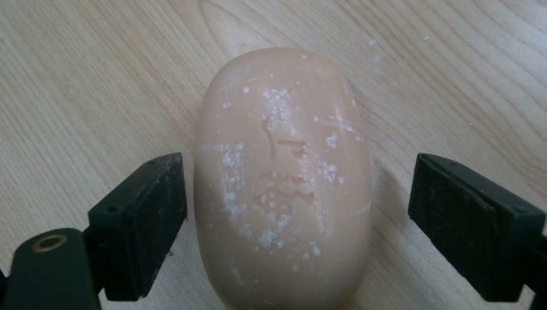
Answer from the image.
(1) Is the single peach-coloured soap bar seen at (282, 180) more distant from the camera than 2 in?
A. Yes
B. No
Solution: A
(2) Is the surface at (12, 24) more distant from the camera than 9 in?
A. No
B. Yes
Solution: A
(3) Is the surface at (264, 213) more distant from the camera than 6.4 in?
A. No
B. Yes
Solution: A
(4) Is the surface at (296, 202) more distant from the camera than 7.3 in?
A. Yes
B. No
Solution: B
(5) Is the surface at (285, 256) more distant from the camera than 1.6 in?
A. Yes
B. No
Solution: A
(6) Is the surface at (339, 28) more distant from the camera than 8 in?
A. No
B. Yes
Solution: A
